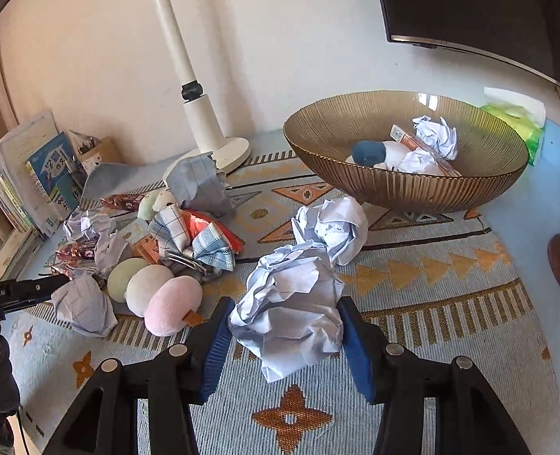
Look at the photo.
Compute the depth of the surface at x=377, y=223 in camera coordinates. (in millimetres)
about 208 millimetres
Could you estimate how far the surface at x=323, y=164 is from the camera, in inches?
about 7 inches
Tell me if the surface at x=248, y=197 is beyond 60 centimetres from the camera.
nope
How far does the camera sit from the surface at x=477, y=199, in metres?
about 0.13 metres
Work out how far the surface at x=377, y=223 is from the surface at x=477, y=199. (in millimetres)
about 95 millimetres
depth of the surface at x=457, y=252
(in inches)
about 6 inches
